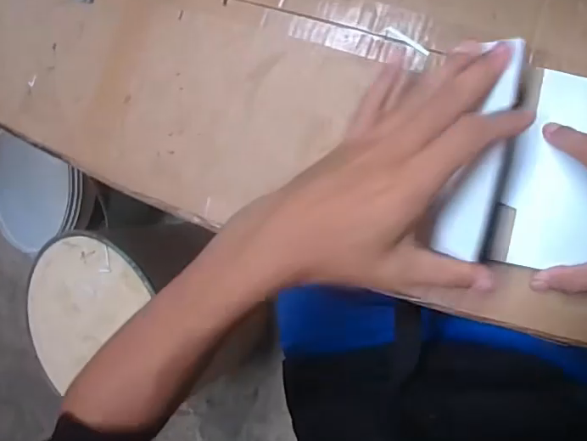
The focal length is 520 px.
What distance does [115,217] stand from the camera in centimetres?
118.1

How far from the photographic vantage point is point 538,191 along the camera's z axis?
330 millimetres

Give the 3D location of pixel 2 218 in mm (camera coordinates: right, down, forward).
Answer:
(-728, 25, 1139)

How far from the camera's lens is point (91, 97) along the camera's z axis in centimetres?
46.5

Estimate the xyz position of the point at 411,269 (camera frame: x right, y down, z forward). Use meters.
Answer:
(0.067, 0.028, 0.295)

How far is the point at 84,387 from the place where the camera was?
357 millimetres

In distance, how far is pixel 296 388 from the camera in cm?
56.4

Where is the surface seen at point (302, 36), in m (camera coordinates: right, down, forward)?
(0.003, -0.138, 0.385)

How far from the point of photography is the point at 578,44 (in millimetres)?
326

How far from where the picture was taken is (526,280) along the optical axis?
0.342 m

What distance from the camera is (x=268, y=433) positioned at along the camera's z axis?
1.329 meters

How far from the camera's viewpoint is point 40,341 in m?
0.963
